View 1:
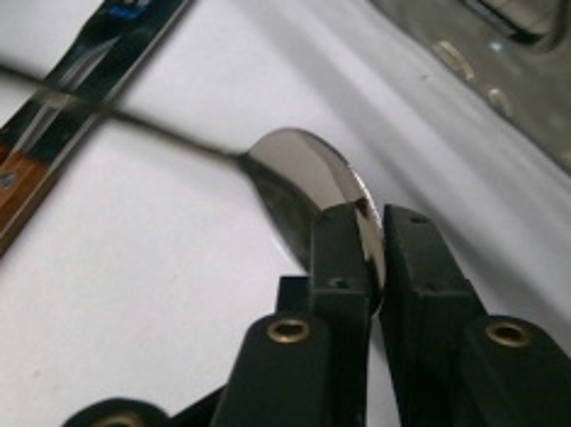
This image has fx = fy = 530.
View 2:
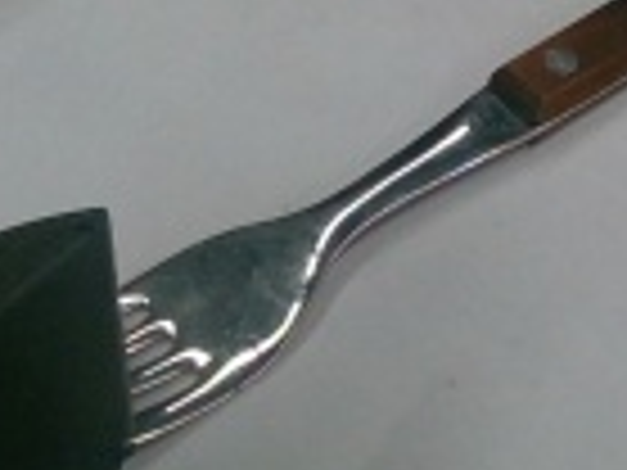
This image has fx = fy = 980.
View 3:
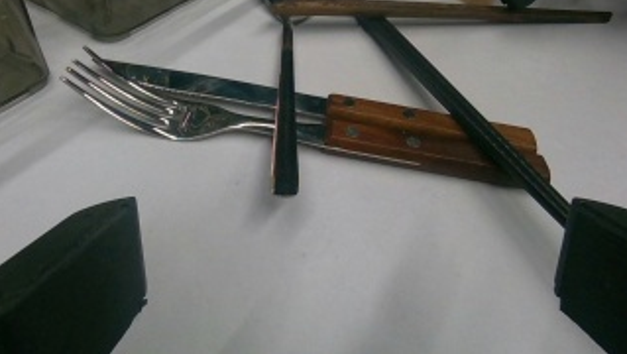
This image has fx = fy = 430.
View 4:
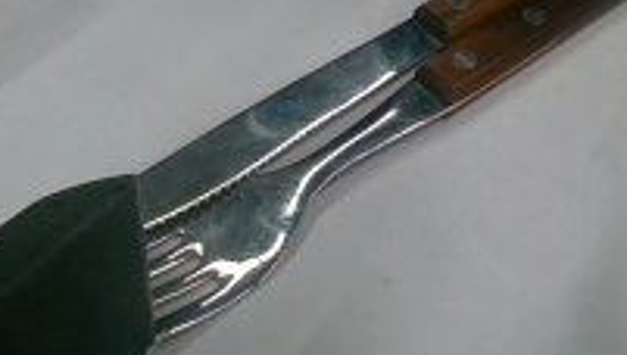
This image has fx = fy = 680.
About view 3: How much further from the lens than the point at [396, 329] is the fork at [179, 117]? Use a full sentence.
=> The additional distance from the camera to the fork at [179, 117], beyond the point at [396, 329], is 4.1 cm.
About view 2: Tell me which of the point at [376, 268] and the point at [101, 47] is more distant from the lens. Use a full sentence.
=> Comparing the point at [376, 268] with the point at [101, 47], the object at greater depth is the point at [101, 47].
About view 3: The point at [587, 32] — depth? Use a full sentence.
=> From the lens, the point at [587, 32] is about 29.6 cm away.
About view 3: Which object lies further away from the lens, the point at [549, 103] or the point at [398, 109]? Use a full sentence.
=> Comparing the point at [549, 103] with the point at [398, 109], the object at greater depth is the point at [549, 103].
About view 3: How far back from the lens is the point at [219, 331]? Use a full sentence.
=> Along the camera's viewing axis, the point at [219, 331] is 13.0 cm out.
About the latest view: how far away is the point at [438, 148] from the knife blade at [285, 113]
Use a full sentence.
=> Going straight from the knife blade at [285, 113] to the point at [438, 148] covers 3.7 cm.
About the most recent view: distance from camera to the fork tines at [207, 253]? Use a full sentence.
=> Seen from the camera, the fork tines at [207, 253] lies at a depth of 14.4 cm.
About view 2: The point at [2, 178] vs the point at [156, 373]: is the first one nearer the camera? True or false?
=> False.
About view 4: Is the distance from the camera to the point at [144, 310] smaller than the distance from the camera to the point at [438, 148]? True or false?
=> True.
